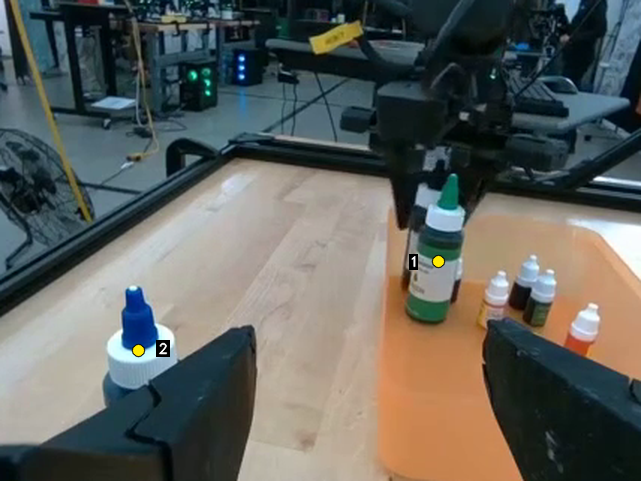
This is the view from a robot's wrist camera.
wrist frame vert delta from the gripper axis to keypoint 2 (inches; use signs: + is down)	2
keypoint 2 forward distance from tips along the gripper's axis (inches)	3
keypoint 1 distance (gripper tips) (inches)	11
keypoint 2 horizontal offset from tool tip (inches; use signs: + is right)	-3
